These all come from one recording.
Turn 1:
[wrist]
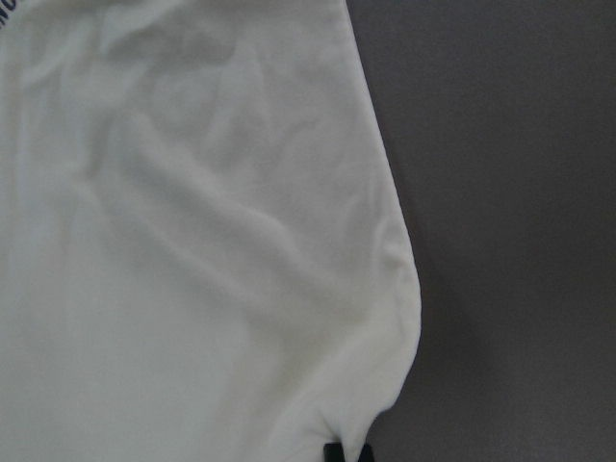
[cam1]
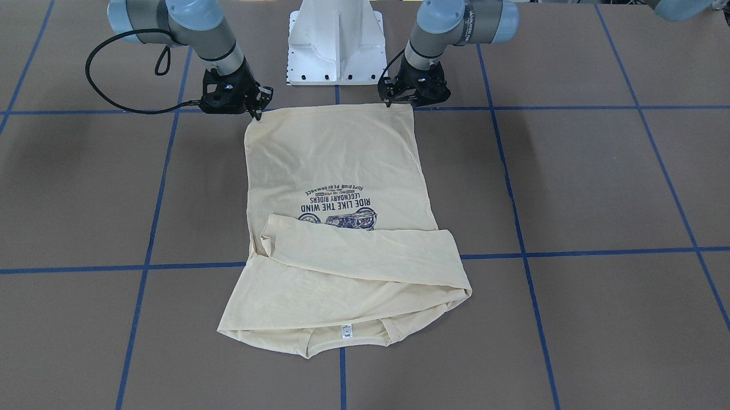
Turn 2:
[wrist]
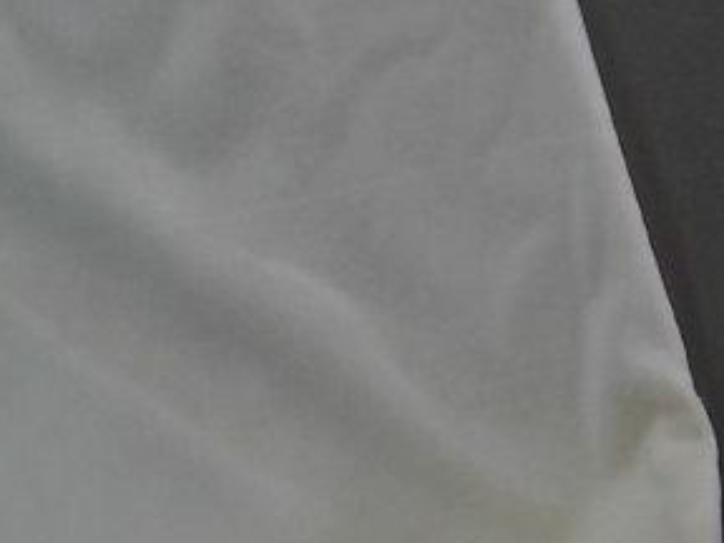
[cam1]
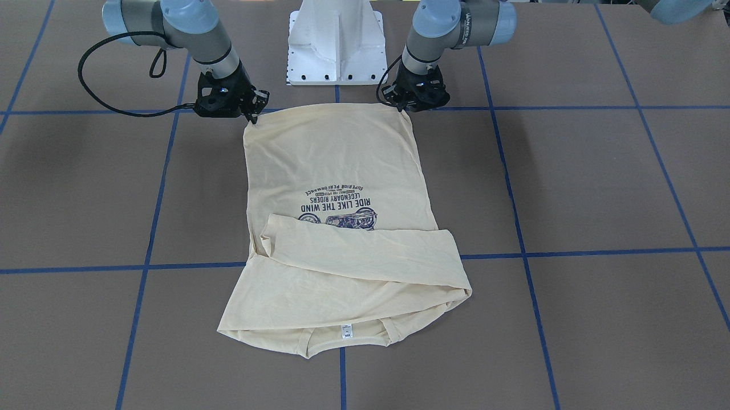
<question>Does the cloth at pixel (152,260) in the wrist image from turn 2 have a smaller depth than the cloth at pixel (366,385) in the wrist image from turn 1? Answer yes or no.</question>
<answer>No</answer>
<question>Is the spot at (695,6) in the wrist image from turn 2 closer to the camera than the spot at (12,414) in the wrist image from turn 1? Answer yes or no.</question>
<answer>Yes</answer>
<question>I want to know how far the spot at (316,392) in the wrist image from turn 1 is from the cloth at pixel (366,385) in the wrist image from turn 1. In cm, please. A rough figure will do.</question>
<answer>Approximately 2 cm</answer>
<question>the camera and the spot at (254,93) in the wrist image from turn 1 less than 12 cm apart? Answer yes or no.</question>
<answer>No</answer>
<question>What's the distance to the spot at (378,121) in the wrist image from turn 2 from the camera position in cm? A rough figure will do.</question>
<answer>Approximately 18 cm</answer>
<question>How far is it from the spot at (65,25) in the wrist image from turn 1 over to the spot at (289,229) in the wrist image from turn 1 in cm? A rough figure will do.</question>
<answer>Approximately 13 cm</answer>
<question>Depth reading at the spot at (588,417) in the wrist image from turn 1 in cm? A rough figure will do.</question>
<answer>Approximately 17 cm</answer>
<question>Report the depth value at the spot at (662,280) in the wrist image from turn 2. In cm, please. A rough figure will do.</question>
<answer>Approximately 18 cm</answer>
